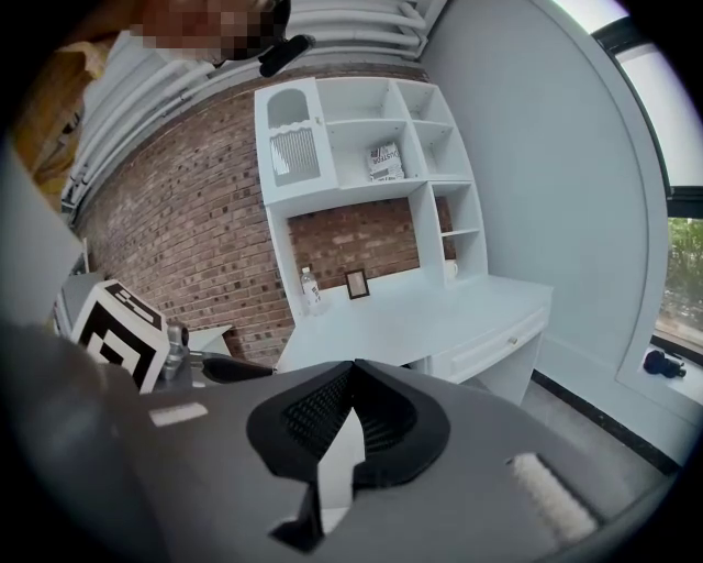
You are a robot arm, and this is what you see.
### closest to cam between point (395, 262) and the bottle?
the bottle

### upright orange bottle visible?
no

